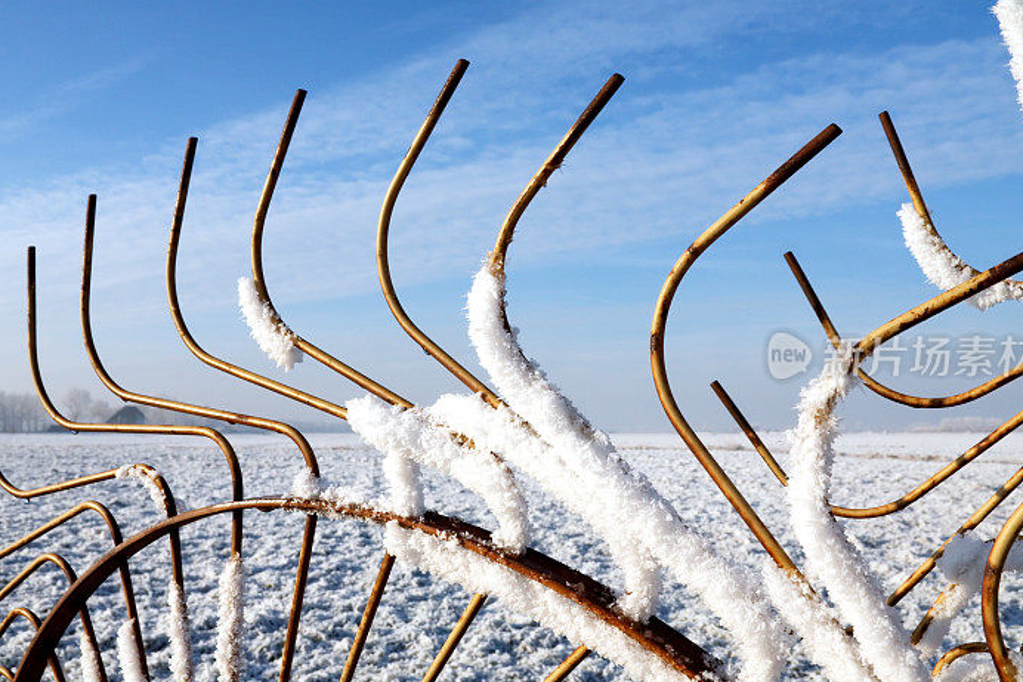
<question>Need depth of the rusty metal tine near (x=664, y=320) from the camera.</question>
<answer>around 67.1 cm</answer>
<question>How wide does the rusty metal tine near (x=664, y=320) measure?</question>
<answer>around 0.7 cm</answer>
